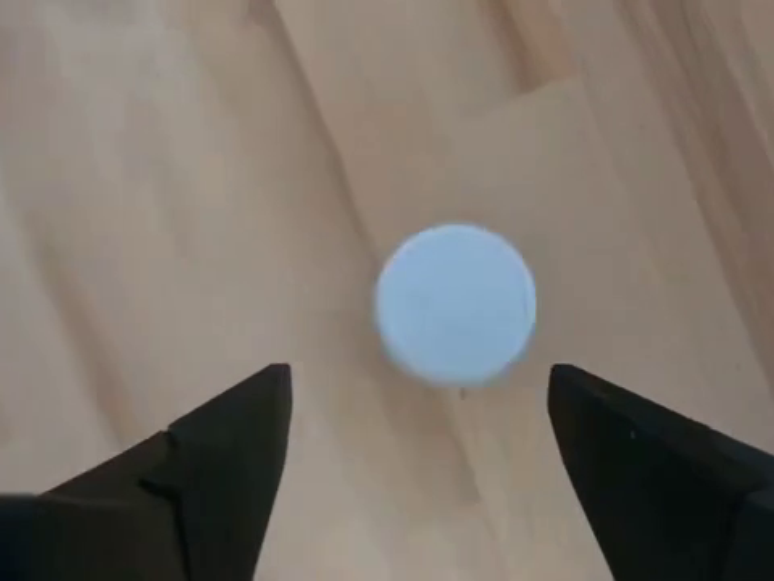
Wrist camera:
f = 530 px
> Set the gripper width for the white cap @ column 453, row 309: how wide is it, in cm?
about 3.5 centimeters
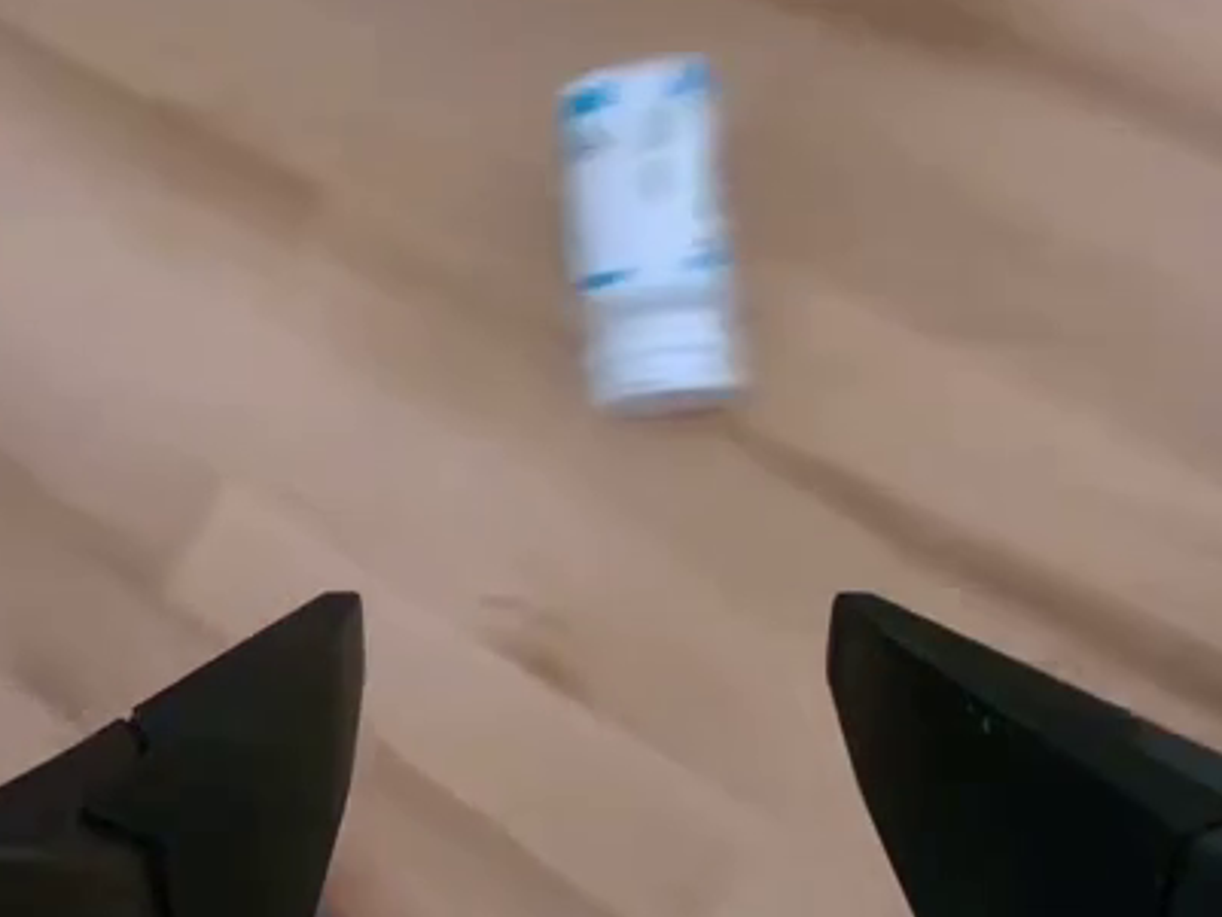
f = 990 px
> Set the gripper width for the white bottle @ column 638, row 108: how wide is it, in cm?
about 4.0 centimeters
